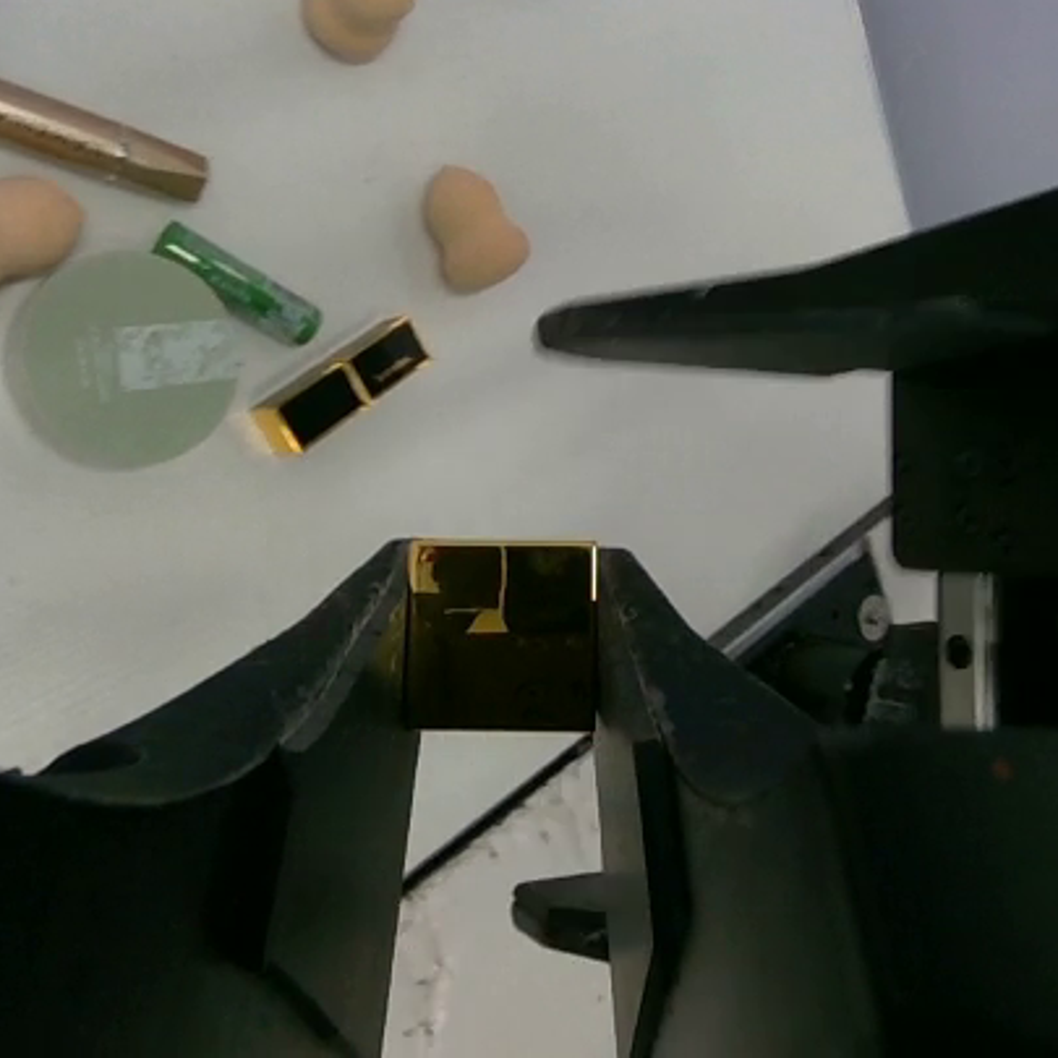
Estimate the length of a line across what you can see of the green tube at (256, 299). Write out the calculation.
Real size ≈ 6.9 cm
Edge pixels: (157, 237), (314, 336)
Size in pixels = √((314 − 157)² + (336 − 237)²) = 186 px
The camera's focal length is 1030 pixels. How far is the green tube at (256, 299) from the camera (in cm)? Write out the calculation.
Distance from the camera = focal length × real size / size in pixels = 1030 × 6.9 / 186 = 38.2 cm
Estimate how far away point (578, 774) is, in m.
0.509
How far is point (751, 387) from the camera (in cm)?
59.3
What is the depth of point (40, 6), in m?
0.363
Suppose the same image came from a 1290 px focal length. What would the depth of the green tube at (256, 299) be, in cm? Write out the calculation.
Distance from the camera = focal length × real size / size in pixels = 1290 × 6.9 / 186 = 47.9 cm
